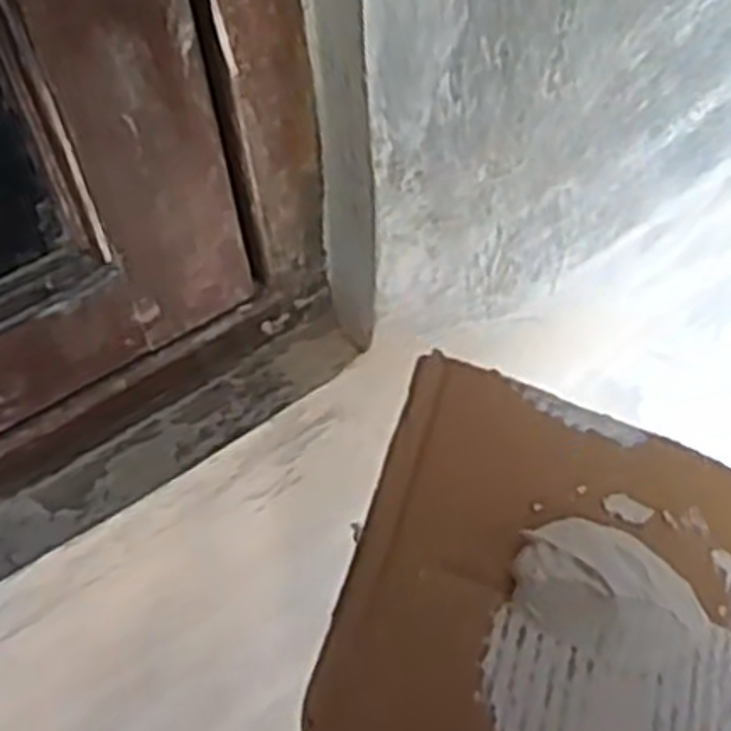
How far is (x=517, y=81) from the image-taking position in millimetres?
426

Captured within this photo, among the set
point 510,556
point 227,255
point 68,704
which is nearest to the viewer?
point 510,556

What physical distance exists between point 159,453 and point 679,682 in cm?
23.9

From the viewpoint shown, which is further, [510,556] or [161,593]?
[161,593]

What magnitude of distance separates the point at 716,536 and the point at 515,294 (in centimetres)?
17.7

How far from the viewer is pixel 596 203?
53.4 cm

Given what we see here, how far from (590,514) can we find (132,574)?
0.732 ft

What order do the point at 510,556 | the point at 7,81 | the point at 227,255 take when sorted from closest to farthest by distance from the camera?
the point at 7,81 → the point at 510,556 → the point at 227,255

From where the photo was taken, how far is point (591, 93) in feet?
1.520

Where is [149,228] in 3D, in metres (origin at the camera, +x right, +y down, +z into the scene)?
(-0.084, -0.054, 0.410)

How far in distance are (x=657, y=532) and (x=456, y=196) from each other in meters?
0.165

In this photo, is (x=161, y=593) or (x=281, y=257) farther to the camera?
(x=161, y=593)

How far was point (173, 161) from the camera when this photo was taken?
0.392m

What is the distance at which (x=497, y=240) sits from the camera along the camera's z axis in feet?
1.648

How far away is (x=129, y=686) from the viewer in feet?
1.997

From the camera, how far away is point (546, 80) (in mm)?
436

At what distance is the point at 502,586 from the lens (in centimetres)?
38.5

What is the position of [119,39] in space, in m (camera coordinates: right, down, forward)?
(-0.080, -0.107, 0.342)

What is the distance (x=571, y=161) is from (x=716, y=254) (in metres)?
0.226

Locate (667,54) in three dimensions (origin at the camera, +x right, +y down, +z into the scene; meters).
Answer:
(0.140, -0.144, 0.476)

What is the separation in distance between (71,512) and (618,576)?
0.237 m

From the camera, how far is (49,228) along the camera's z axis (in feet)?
1.306

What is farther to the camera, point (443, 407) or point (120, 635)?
point (120, 635)
